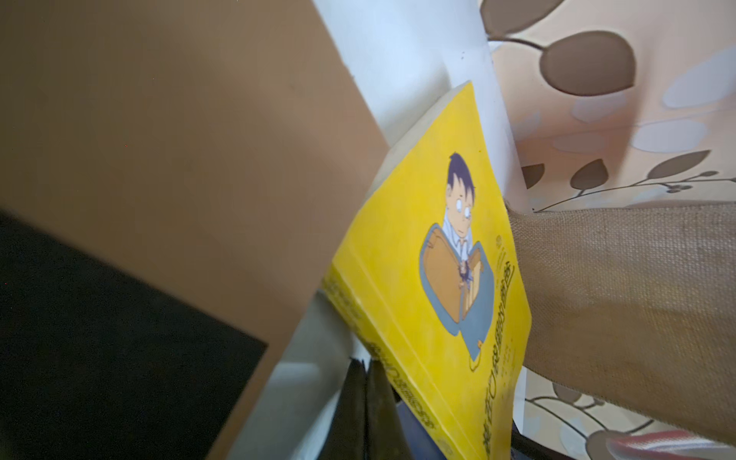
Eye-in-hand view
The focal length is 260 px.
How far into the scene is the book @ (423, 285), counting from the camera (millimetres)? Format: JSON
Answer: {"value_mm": 106}
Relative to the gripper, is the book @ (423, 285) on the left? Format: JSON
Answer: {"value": false}
